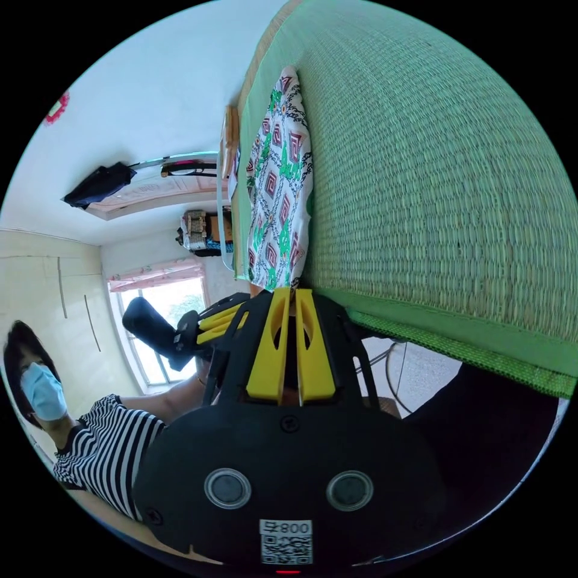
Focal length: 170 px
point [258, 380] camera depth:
6 centimetres.
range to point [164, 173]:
114 centimetres.
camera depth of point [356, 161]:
13 centimetres.
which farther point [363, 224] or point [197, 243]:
Point [197, 243].
